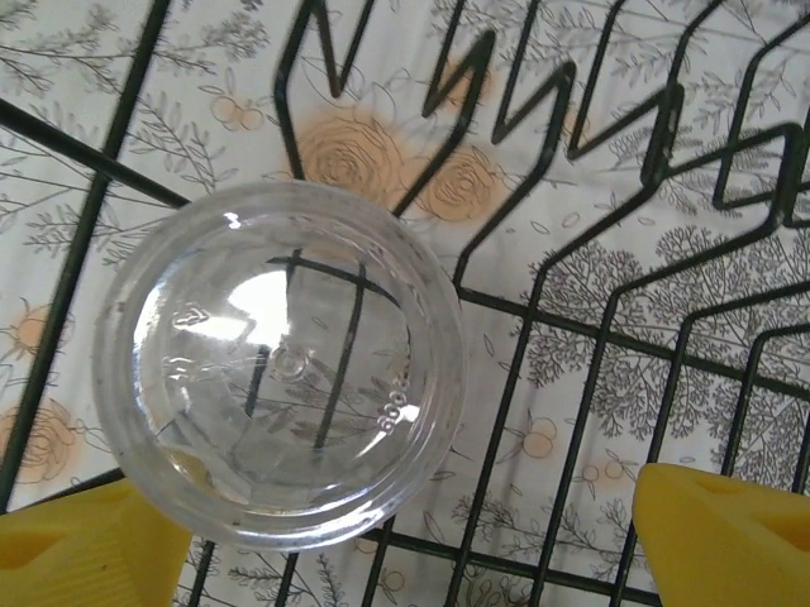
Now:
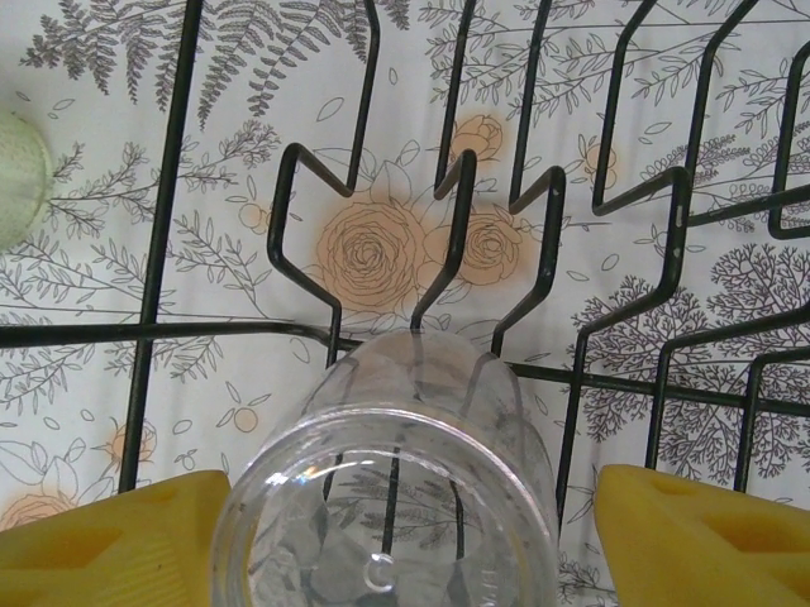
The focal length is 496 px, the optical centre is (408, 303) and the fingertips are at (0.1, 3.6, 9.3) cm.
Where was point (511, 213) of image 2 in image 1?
[494, 143]
